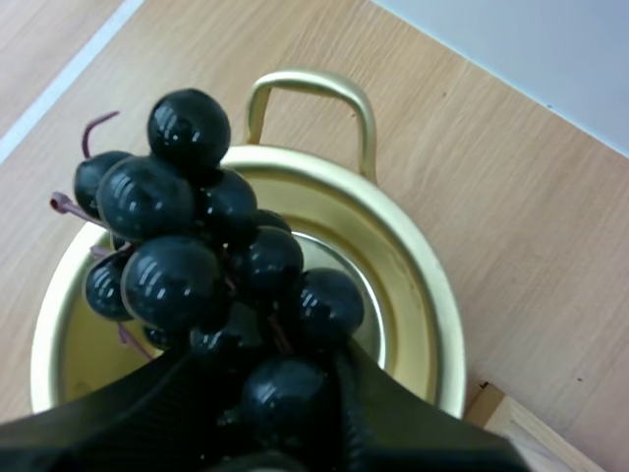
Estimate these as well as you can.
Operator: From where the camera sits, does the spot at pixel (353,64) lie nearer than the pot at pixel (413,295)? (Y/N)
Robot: N.
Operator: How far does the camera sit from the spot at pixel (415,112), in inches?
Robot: About 8.9 in.
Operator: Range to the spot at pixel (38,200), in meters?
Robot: It's roughly 0.237 m from the lens.
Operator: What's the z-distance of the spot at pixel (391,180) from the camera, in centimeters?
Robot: Estimated at 22.0 cm.
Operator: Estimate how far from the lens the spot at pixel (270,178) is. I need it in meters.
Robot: The camera is 0.152 m from the spot at pixel (270,178).
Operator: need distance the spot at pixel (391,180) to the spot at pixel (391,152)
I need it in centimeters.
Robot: My estimate is 1.7 cm.
